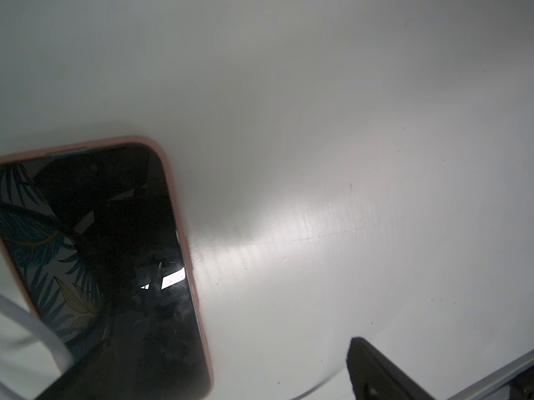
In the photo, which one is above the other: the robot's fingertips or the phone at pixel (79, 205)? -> In the photo, the phone at pixel (79, 205) is above the robot's fingertips.
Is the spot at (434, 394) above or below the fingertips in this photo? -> In the photo, the spot at (434, 394) is below the fingertips.
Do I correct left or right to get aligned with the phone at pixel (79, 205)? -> Left, that's it.
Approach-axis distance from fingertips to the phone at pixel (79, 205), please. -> About 3.0 centimetres.
